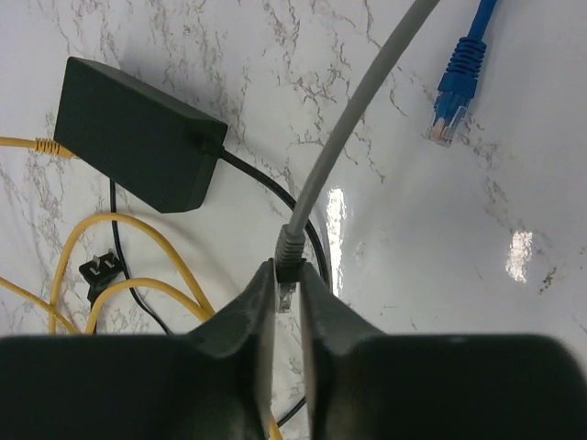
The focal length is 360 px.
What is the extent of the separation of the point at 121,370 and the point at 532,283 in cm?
17.6

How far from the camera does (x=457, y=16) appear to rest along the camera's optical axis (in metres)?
0.154

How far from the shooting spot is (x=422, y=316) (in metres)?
0.183

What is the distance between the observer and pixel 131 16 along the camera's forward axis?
0.238 m

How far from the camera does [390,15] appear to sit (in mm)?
166

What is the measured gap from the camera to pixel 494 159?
15.6 centimetres

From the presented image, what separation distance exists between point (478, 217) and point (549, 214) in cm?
2.7

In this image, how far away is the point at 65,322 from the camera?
1.082 feet

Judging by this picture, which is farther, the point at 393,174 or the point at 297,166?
the point at 297,166

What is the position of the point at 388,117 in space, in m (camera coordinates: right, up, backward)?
(0.047, 0.050, -0.174)

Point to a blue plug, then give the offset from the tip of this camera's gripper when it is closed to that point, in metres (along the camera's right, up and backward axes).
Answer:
(454, 101), offset (0.070, 0.071, -0.001)

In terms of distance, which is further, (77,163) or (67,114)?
(77,163)

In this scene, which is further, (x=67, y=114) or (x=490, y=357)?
(x=67, y=114)

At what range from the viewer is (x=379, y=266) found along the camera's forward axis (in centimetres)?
18.9

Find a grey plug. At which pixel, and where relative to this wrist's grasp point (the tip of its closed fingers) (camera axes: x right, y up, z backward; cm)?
(289, 249), offset (0.1, 1.0, 1.3)

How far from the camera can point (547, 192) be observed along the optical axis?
150 millimetres

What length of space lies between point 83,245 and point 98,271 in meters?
0.048

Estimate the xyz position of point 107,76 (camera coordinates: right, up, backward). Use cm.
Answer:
(-10.8, 8.5, -20.8)

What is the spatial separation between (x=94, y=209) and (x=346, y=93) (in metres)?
0.226
